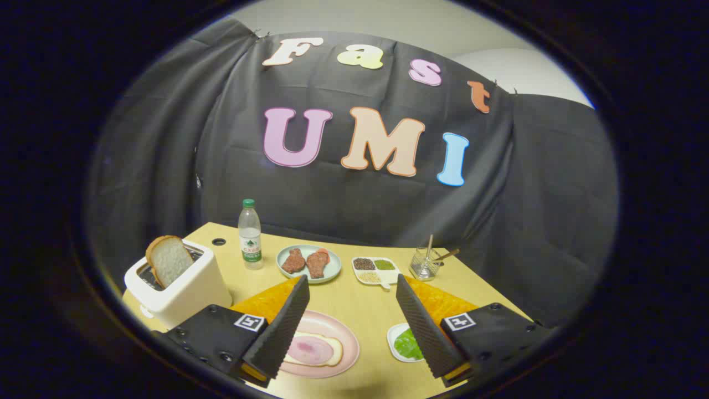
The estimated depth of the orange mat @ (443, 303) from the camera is 0.09 m.
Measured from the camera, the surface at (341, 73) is 0.65 m away.
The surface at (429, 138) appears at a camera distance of 0.81 m.
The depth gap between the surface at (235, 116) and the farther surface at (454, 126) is 0.21 m.
